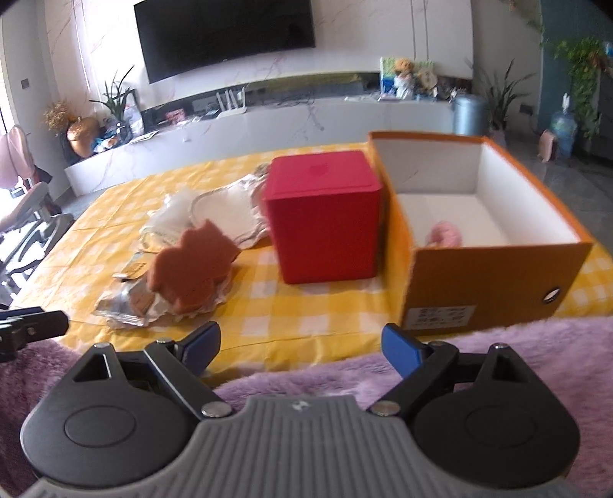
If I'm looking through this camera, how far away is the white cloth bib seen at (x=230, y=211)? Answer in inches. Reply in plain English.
Its depth is about 17.1 in.
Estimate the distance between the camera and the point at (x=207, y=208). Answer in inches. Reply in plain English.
About 17.1 in.
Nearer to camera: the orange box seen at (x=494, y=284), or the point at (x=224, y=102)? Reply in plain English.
the orange box seen at (x=494, y=284)
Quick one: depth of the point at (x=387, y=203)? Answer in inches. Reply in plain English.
Roughly 10.8 in from the viewpoint.
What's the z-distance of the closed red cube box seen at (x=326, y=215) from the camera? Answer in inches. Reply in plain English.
10.9 in, roughly.
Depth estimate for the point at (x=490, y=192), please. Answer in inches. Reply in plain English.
Roughly 15.0 in from the viewpoint.
